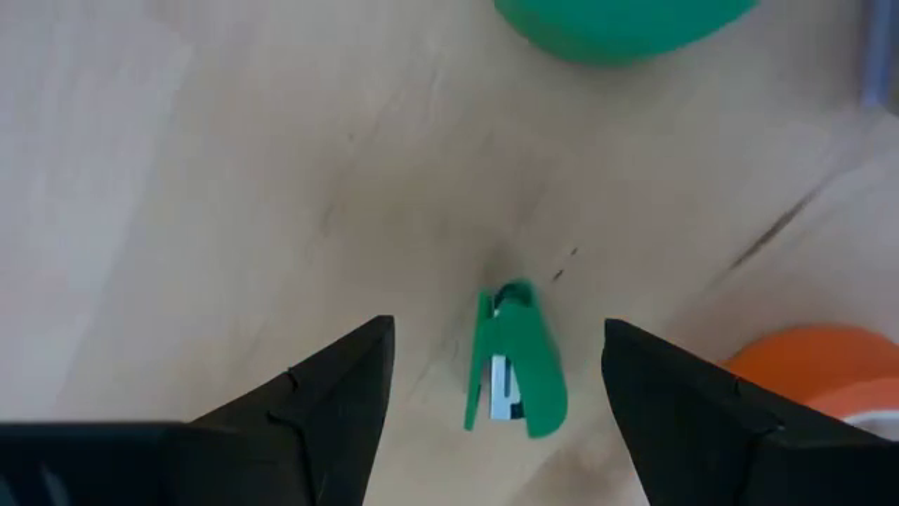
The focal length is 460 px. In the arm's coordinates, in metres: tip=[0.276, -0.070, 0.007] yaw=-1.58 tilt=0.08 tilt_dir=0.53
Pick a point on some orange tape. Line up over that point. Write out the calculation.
Orange tape: pixel (829, 373)
Going straight down, the gripper lands at: (495, 334)
Error right in the image ≈ 0.078 m
Error up in the image ≈ -0.007 m
Image right, in the arm's axes = (cos(yaw), sin(yaw)) = (cos(-1.58), sin(-1.58)) = (-0.009, -1.000)
Image up, in the arm's axes = (-sin(yaw), cos(yaw)) = (1.000, -0.009)
Move = error right × image right + error up × image up = 0.078 × (-0.009, -1.000) + (-0.007) × (1.000, -0.009) = (-0.008, -0.078) m
New position = tip + move = (0.276, -0.070) + (-0.008, -0.078) = (0.268, -0.148) m
Length of the move = √((-0.008)² + (-0.078)²) = 0.078 m
Lined up before moving (within 0.02 m)? 0.078 ≥ 0.02, so no
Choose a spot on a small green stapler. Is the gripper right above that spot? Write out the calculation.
Small green stapler: pixel (513, 380)
Going straight down, the gripper lands at: (495, 334)
Error right in the image ≈ 0.005 m
Error up in the image ≈ -0.015 m
Image right, in the arm's axes = (cos(yaw), sin(yaw)) = (cos(-1.58), sin(-1.58)) = (-0.009, -1.000)
Image up, in the arm's axes = (-sin(yaw), cos(yaw)) = (1.000, -0.009)
Move = error right × image right + error up × image up = 0.005 × (-0.009, -1.000) + (-0.015) × (1.000, -0.009) = (-0.015, -0.005) m
New position = tip + move = (0.276, -0.070) + (-0.015, -0.005) = (0.261, -0.075) m
Length of the move = √((-0.015)² + (-0.005)²) = 0.016 m
Lined up (within 0.02 m)? 0.016 < 0.02, so yes
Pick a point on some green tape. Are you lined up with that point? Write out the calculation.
Green tape: pixel (617, 21)
Going straight down, the gripper lands at: (495, 334)
Error right in the image ≈ 0.019 m
Error up in the image ≈ 0.066 m
Image right, in the arm's axes = (cos(yaw), sin(yaw)) = (cos(-1.58), sin(-1.58)) = (-0.009, -1.000)
Image up, in the arm's axes = (-sin(yaw), cos(yaw)) = (1.000, -0.009)
Move = error right × image right + error up × image up = 0.019 × (-0.009, -1.000) + 0.066 × (1.000, -0.009) = (0.066, -0.020) m
New position = tip + move = (0.276, -0.070) + (0.066, -0.020) = (0.342, -0.090) m
Length of the move = √(0.066² + (-0.020)²) = 0.069 m
Lined up (within 0.02 m)? 0.069 ≥ 0.02, so no
